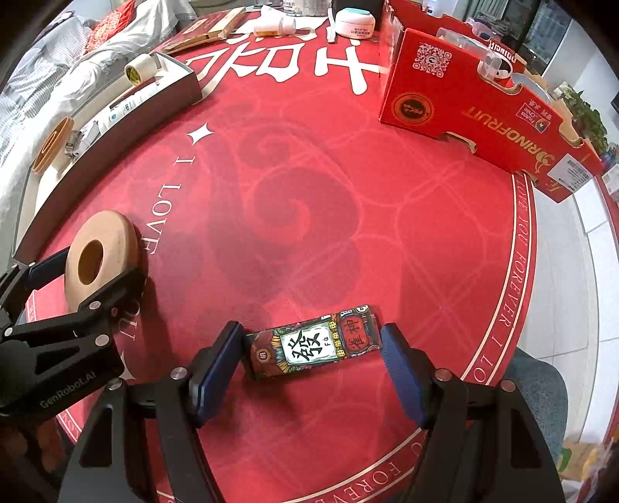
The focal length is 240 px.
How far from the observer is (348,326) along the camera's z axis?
0.367ft

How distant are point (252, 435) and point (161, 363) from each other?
67 millimetres

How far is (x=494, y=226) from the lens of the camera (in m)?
0.143

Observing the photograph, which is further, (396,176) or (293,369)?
(396,176)

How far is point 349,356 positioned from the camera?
10.8 cm

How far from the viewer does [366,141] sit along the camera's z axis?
0.161 m

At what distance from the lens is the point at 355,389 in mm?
112

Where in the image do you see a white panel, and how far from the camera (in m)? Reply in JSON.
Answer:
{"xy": [313, 346], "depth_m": 0.109}

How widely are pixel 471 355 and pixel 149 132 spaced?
322 mm

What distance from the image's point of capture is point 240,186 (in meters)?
0.146

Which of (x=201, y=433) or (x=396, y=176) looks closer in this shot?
(x=201, y=433)

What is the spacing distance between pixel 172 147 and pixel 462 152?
0.252 m

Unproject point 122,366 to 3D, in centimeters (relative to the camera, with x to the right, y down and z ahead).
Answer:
(-8.0, 4.3, 7.0)

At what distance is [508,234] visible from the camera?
0.142m

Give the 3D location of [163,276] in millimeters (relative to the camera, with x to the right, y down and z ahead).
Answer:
(-92, 7, 128)

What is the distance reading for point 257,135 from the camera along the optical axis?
16.1 cm

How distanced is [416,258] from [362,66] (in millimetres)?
239
